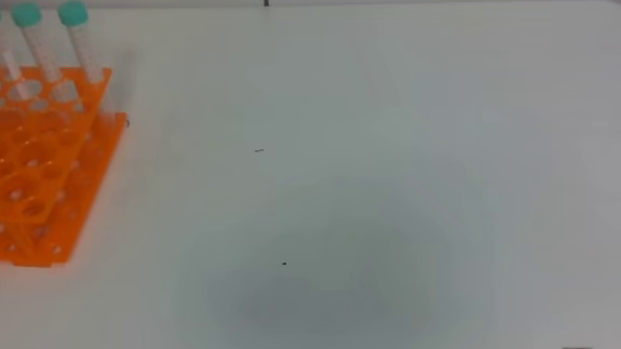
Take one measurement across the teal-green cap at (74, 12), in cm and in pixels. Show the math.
Physical size ~ 2.0 cm
Opposite edges: (60, 16), (87, 9)
Apparent size = sqrt((87 - 60)**2 + (16 - 9)**2) = 28 px
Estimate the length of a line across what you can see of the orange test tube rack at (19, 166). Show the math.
Physical size ~ 15.2 cm
Opposite edges: (28, 67), (28, 265)
Apparent size = 265 - 67 = 198 px
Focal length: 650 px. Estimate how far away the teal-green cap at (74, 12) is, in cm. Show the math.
Depth = focal length * physical size / apparent size = 650 * 2.0 / 28 = 46.4 cm
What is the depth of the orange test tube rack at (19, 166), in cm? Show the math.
Depth = focal length * physical size / apparent size = 650 * 15.2 / 198 = 49.9 cm
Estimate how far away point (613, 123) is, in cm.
56.3
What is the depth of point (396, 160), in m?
0.546
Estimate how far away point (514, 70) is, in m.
0.622
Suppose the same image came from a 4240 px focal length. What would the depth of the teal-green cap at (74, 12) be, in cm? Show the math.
Depth = focal length * physical size / apparent size = 4240 * 2.0 / 28 = 302.9 cm
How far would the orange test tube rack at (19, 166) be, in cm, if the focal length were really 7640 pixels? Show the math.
Depth = focal length * physical size / apparent size = 7640 * 15.2 / 198 = 586.5 cm
